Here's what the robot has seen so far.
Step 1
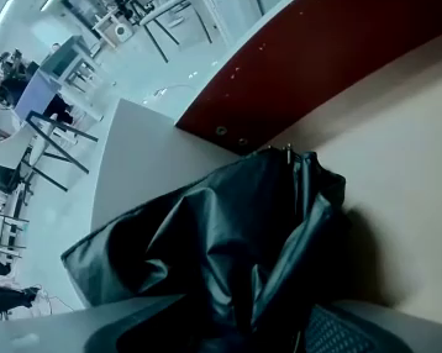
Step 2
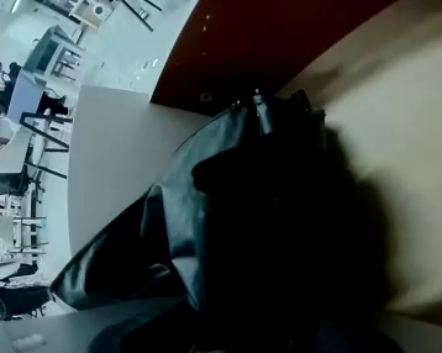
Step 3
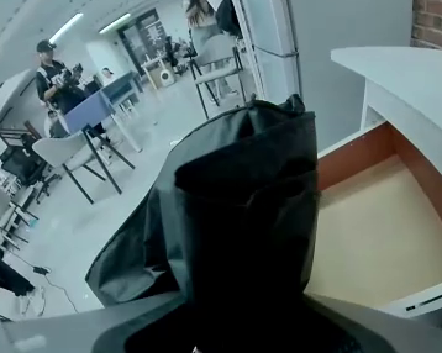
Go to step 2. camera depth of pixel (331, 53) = 5 in
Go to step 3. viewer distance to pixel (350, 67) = 8 in
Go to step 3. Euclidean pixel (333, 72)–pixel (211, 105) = 79 in
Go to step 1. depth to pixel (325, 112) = 6 in
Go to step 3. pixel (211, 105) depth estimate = 95 in
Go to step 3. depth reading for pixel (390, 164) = 12 in
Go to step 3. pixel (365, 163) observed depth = 13 in
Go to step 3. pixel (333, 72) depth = 22 in
